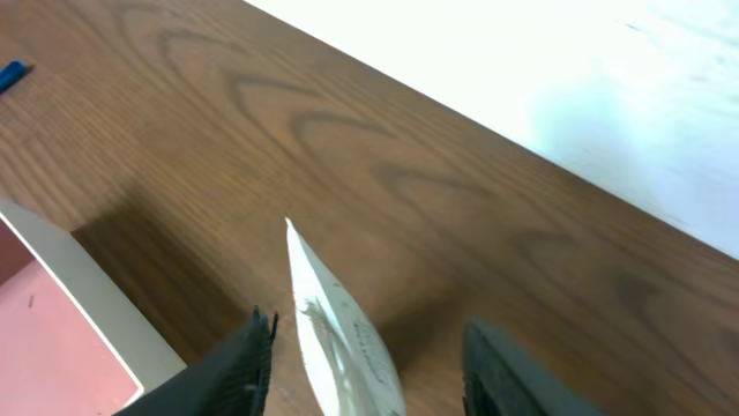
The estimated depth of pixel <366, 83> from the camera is 39.9 centimetres.
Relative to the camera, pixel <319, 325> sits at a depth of 9.6 centimetres.
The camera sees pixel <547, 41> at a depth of 26.9 centimetres.
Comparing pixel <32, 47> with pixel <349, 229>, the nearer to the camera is pixel <349, 229>.
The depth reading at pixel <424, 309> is 29.8 centimetres.
